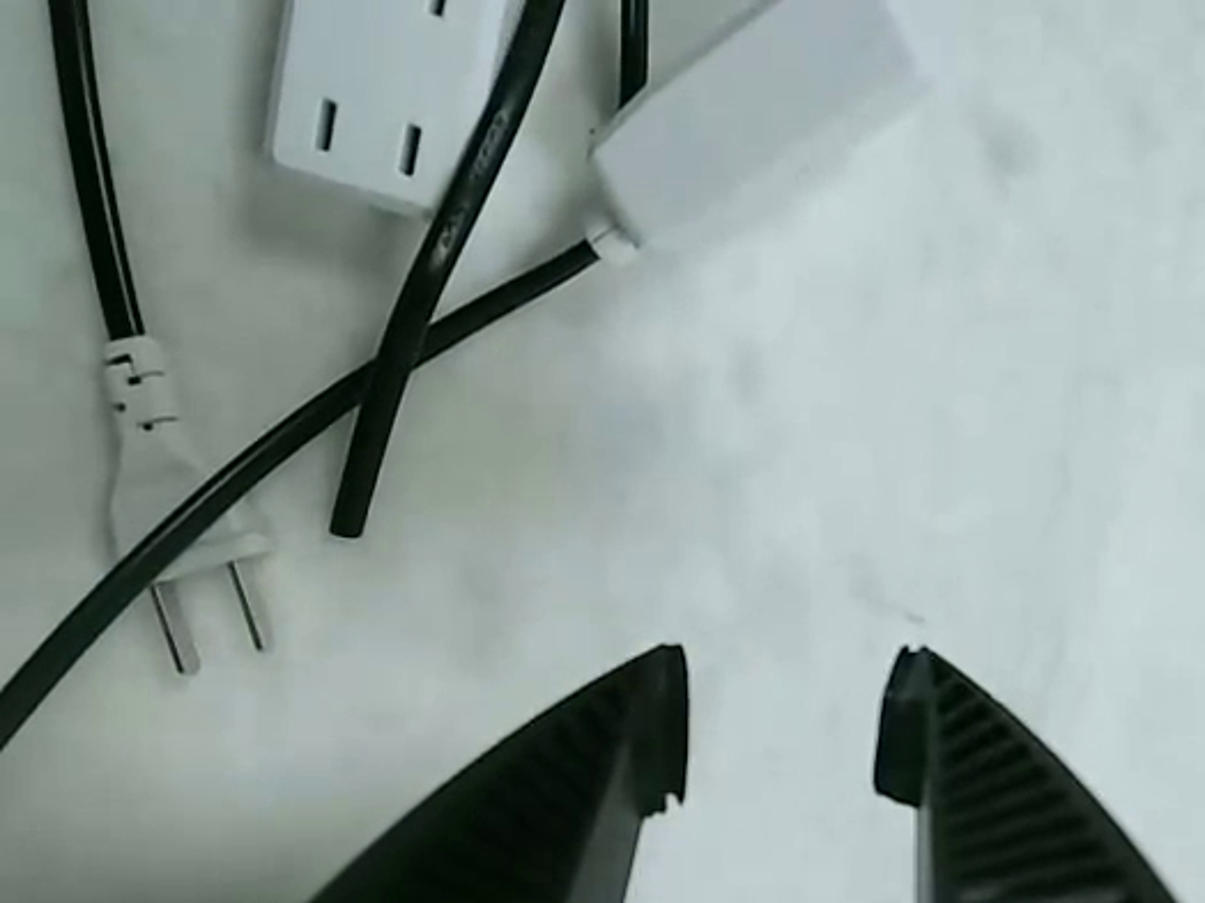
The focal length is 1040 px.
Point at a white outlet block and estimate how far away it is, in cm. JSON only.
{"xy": [380, 79], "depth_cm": 15.7}
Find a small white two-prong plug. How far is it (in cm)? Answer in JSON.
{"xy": [162, 469], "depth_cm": 17.1}
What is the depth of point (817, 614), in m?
0.183
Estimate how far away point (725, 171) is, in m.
0.150
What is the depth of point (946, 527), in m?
0.183
